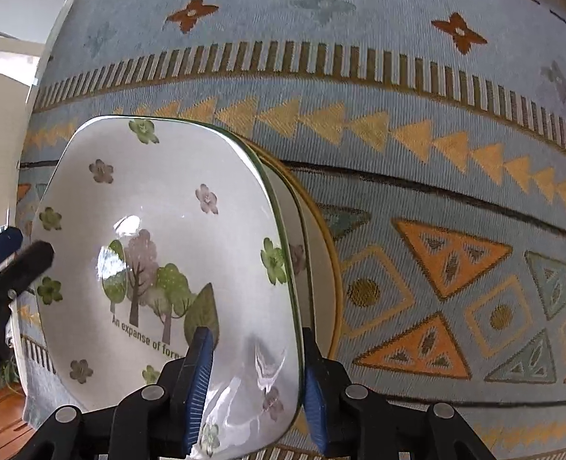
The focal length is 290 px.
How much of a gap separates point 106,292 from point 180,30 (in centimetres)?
19.2

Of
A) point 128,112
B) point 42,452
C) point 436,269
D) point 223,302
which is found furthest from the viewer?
point 128,112

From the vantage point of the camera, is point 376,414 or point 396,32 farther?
point 396,32

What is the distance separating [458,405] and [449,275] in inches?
3.63

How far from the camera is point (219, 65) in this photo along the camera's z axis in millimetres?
171

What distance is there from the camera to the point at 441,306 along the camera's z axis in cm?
15.0

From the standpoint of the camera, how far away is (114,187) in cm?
12.8

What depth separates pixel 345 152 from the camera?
159 mm

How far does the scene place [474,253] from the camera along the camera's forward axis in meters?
0.146

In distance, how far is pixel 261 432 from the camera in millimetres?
89

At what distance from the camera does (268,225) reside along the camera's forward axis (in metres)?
0.095

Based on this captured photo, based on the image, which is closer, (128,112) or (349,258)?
(349,258)

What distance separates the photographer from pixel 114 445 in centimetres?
4.4

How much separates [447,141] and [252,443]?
0.593 ft

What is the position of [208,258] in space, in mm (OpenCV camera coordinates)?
(-32, 12, 122)

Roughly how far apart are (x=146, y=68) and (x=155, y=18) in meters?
0.053

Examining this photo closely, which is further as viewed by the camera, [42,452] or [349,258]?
[349,258]

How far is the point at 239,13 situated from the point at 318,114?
0.333 feet

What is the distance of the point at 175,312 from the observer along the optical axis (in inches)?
5.14

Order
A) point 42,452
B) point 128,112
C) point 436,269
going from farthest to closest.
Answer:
point 128,112, point 436,269, point 42,452

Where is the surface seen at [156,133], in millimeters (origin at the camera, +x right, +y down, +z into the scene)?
(-51, -42, 110)

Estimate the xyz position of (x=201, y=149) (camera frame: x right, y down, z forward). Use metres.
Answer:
(-0.030, -0.031, 0.105)

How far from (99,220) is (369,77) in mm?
175
